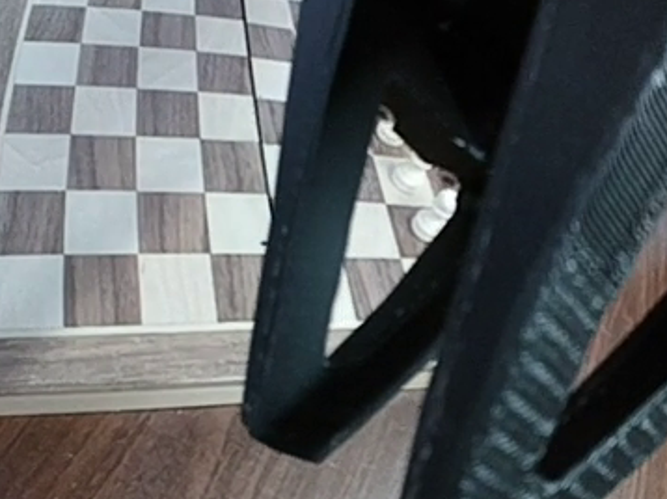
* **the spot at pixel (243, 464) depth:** 23.5 cm
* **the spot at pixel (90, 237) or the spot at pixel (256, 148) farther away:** the spot at pixel (256, 148)
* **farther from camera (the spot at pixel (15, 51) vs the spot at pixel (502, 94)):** the spot at pixel (15, 51)
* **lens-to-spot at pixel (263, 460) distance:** 23.9 cm
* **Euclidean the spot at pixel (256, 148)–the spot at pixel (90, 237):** 9.0 cm
